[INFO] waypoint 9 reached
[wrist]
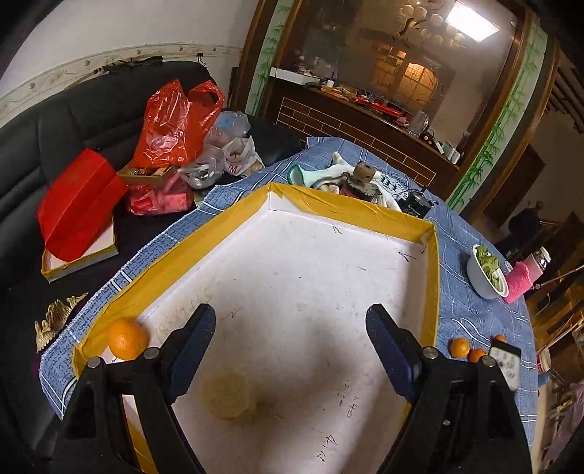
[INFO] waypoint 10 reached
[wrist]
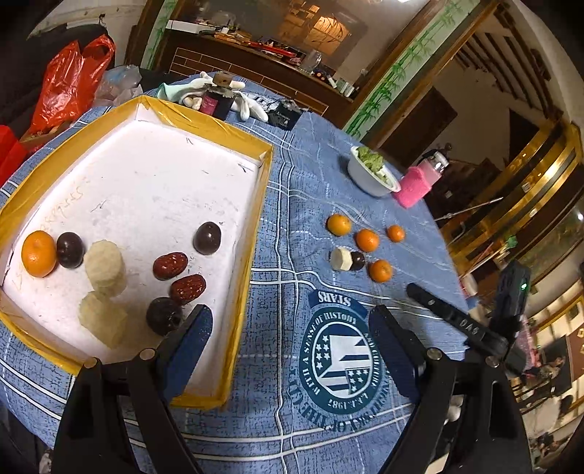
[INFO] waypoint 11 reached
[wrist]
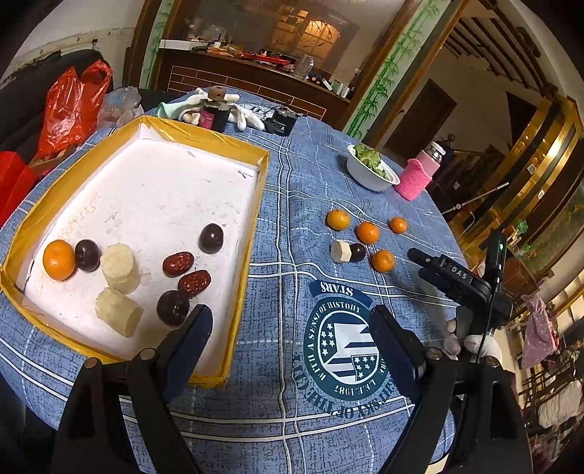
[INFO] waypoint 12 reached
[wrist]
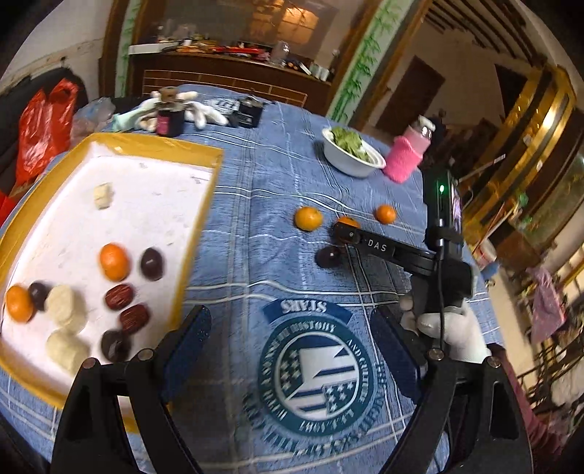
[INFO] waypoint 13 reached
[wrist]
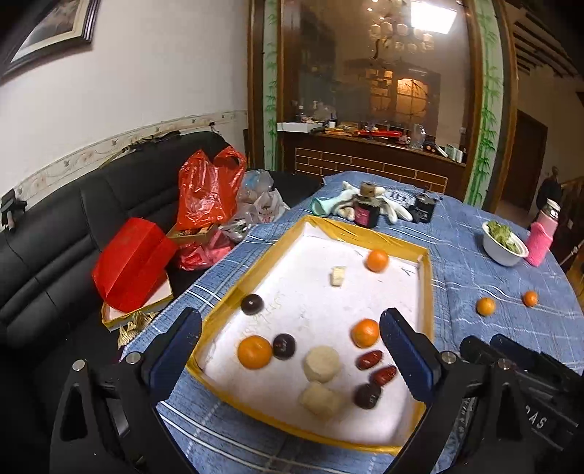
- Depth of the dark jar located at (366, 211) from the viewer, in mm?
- 442 millimetres
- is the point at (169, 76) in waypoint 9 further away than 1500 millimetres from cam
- no
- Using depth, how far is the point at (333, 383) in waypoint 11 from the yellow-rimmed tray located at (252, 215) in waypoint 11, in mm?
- 190 millimetres
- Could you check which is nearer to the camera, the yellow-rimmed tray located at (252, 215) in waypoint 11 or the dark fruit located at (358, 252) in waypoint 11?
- the yellow-rimmed tray
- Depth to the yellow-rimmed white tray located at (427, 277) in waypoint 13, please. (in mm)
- 289 millimetres
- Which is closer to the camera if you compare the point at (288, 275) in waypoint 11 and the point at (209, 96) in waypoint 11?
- the point at (288, 275) in waypoint 11
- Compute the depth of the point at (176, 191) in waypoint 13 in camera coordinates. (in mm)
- 1042 millimetres
